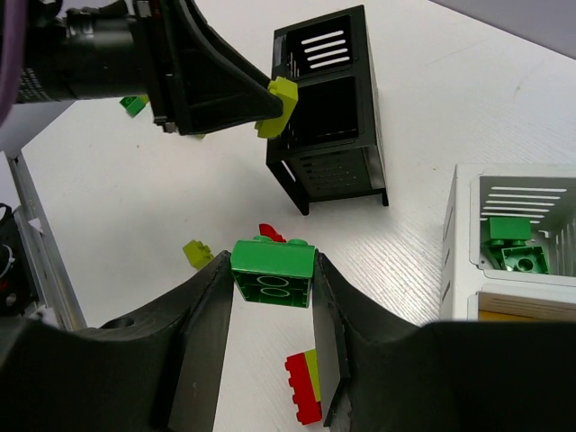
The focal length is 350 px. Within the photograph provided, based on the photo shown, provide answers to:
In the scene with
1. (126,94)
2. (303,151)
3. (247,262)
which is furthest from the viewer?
(303,151)

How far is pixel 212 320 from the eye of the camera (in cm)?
10.3

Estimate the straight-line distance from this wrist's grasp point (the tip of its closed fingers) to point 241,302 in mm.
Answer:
304

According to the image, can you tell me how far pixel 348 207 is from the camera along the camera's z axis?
1.447 ft

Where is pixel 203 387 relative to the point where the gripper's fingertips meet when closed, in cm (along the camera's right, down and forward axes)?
(-1.6, 2.8, -5.6)

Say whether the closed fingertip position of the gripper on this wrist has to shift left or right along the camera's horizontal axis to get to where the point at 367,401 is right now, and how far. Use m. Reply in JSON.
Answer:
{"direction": "right", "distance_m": 0.020}

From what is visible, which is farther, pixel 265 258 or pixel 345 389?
pixel 265 258

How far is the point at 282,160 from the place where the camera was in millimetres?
339

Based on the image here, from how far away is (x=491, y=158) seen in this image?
15.96 inches

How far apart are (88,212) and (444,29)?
62.7 centimetres

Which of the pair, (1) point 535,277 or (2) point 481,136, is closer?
(1) point 535,277

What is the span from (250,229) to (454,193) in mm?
268

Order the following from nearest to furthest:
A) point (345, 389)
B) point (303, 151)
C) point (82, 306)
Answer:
point (345, 389) < point (303, 151) < point (82, 306)

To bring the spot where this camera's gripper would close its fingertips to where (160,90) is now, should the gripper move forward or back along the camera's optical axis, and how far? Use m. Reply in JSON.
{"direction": "forward", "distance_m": 0.099}

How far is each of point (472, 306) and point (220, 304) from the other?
19.3 cm

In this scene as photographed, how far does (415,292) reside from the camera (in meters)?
0.376

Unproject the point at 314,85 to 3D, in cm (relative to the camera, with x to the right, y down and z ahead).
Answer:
(2.7, -14.0, 36.5)

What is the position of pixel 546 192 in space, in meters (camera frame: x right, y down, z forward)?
(0.201, -0.023, 0.271)

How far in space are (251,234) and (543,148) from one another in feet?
1.176

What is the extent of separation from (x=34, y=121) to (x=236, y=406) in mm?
745

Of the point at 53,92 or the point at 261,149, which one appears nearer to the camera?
the point at 53,92

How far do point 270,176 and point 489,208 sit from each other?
0.923 feet

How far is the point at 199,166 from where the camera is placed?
0.551m

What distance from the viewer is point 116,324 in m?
0.075

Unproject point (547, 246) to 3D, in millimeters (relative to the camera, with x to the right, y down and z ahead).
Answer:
(246, 24, 330)

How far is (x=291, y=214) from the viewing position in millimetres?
463

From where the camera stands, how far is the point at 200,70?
25.4 cm
